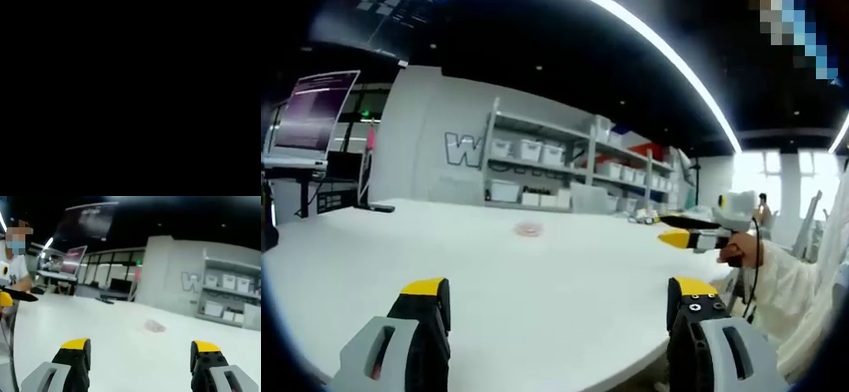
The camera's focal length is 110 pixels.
Which of the bag at (x=153, y=326) or the monitor at (x=74, y=261) is the shorter distance from the camera? Answer in JSON. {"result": "bag"}
Distance of the surface at (x=224, y=319) from the lens, in inches? Roughly is fine. Answer in JSON. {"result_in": 64}
For this image, determine the depth of the surface at (x=73, y=229). (Unit: inches) Roughly is fine. Answer in JSON. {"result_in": 29}
What's the front-to-back distance from the surface at (x=199, y=332) to the surface at (x=129, y=303), relative to the camera, in inches? Roughly is fine. Answer in JSON. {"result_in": 32}
